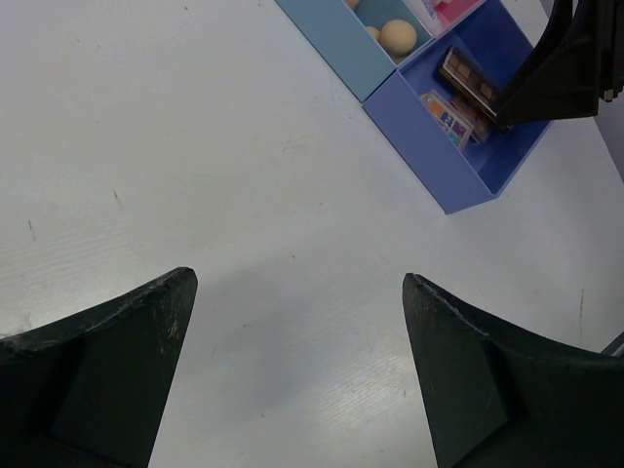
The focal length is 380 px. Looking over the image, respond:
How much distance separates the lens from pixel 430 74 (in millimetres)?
491

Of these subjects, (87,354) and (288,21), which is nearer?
(87,354)

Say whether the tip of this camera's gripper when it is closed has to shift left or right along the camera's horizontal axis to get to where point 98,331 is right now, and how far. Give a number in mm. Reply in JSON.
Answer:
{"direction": "left", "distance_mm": 43}

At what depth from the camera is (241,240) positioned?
1.155 ft

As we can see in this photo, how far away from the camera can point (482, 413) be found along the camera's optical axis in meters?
0.080

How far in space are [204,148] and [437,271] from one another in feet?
0.927

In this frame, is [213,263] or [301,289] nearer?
[213,263]

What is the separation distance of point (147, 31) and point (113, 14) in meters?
0.031

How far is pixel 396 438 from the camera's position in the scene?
372mm

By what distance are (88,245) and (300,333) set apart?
19.4cm

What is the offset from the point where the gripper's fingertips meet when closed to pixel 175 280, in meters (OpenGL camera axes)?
(-0.041, 0.002, 0.017)

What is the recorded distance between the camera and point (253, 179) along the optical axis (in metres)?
0.369

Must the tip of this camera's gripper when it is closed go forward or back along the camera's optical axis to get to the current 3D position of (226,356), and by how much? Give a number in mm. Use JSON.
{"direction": "forward", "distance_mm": 176}

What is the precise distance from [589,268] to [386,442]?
405 mm

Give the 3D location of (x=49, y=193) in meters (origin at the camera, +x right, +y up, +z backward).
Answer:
(-0.206, 0.035, -0.297)

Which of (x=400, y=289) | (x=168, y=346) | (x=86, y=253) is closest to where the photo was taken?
(x=168, y=346)

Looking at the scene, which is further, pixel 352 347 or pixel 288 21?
pixel 288 21

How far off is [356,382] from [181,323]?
0.269m

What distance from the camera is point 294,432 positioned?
13.18 inches

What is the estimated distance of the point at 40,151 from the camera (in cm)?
30.1

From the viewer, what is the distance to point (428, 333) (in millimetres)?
117

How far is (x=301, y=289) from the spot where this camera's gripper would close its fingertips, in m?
0.218

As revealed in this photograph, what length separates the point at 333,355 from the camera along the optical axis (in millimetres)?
364

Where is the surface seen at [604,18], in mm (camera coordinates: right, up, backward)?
(229, 172, -298)

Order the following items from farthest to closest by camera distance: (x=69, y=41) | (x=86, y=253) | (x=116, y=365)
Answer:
(x=69, y=41) → (x=86, y=253) → (x=116, y=365)

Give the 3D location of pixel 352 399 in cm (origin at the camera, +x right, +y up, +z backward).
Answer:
(3.8, -15.4, -36.3)

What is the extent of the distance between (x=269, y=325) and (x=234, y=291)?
0.145ft
